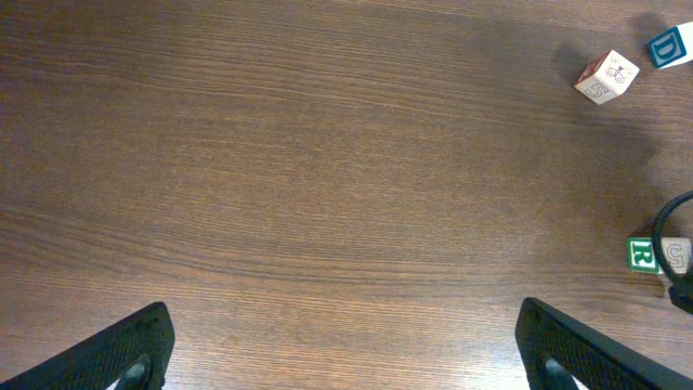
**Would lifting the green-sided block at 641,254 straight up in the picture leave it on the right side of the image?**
Yes.

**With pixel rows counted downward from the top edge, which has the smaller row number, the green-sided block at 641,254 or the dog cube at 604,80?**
The dog cube.

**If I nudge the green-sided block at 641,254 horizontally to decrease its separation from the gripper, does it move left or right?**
Left.

